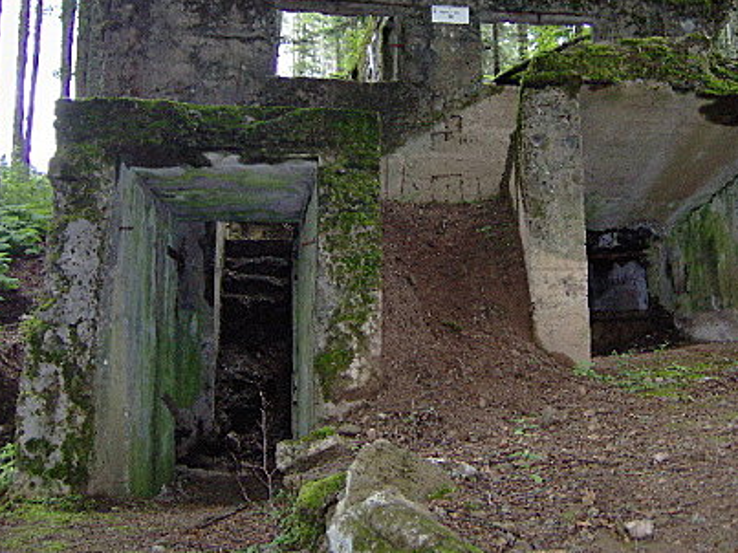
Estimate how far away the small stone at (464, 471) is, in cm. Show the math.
Edge pixels: (451, 471), (478, 471)
Physical size ≈ 15.1 cm
Apparent size = 478 - 451 = 27 px
Focal length ≈ 790 px
Depth = focal length * physical size / apparent size = 790 * 15.1 / 27 = 441.8 cm
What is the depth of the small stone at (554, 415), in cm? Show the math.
Edge pixels: (539, 417), (566, 417)
Physical size ≈ 19.6 cm
Apparent size = 566 - 539 = 27 px
Depth = focal length * physical size / apparent size = 790 * 19.6 / 27 = 573.5 cm
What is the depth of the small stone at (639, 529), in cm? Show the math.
Edge pixels: (624, 529), (654, 529)
Physical size ≈ 12.4 cm
Apparent size = 654 - 624 = 30 px
Depth = focal length * physical size / apparent size = 790 * 12.4 / 30 = 326.5 cm
